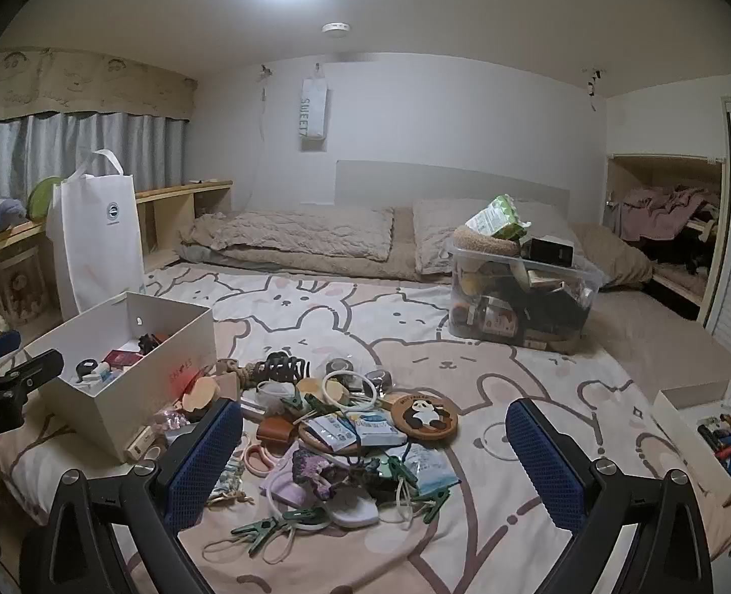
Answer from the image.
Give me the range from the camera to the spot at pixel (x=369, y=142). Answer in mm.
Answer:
1309 millimeters
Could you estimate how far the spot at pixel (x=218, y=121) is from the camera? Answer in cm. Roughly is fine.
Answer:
132 centimeters
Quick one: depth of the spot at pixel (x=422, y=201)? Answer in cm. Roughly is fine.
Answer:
130 centimeters
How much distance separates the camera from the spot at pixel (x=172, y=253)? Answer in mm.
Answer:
1150 millimeters
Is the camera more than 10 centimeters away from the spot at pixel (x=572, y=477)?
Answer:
no
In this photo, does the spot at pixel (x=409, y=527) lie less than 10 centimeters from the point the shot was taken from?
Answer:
no
